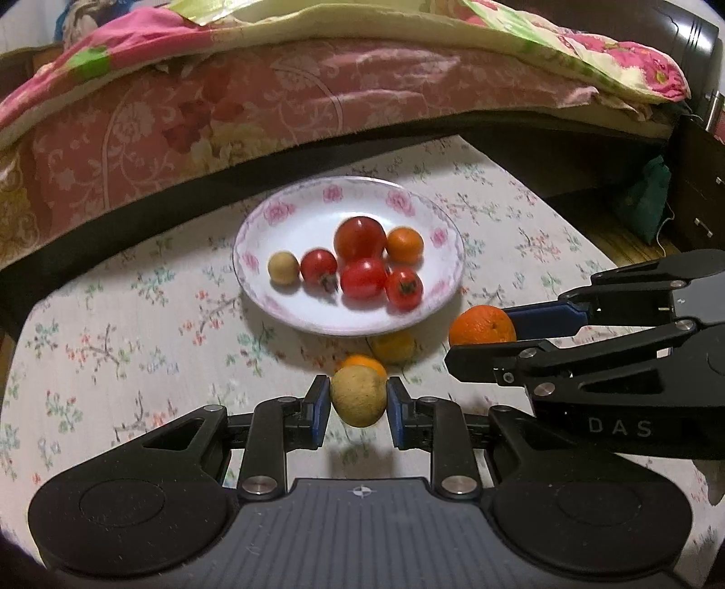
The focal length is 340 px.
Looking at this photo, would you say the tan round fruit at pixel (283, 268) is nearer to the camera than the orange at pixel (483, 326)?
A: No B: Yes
A
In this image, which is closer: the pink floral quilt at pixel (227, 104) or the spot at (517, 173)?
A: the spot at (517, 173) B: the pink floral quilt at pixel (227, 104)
B
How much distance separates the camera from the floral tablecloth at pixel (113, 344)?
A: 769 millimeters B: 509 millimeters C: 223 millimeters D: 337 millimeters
C
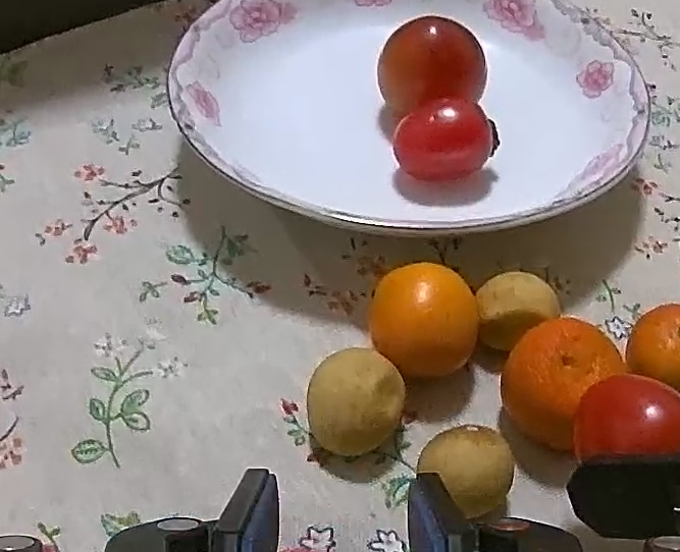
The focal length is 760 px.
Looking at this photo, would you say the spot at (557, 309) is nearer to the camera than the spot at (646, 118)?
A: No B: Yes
B
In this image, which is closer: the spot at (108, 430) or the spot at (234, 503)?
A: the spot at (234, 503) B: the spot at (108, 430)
A
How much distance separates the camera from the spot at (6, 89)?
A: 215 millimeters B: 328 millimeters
B
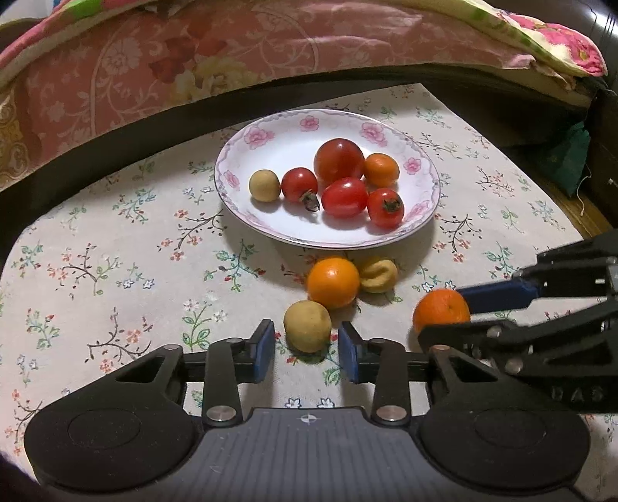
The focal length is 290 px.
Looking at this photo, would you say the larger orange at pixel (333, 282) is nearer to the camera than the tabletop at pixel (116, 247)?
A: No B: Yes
B
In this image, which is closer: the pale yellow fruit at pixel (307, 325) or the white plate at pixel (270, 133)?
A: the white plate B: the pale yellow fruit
B
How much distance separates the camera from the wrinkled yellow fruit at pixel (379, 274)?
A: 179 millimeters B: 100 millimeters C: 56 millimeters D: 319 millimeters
A
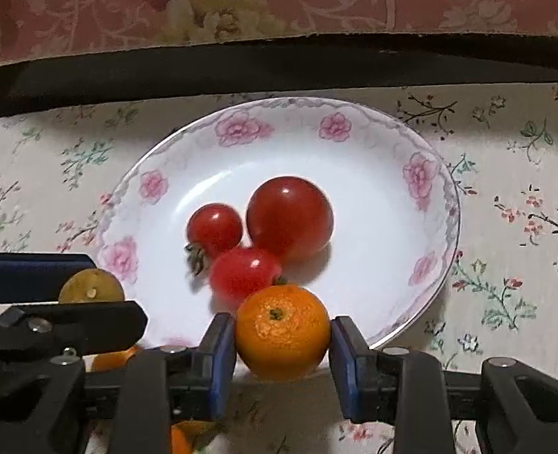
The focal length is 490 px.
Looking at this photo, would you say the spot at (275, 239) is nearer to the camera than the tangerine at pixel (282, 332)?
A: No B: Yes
A
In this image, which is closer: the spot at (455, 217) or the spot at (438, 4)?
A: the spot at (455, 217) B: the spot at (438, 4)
A
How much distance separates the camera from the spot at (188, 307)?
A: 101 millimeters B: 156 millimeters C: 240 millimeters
C
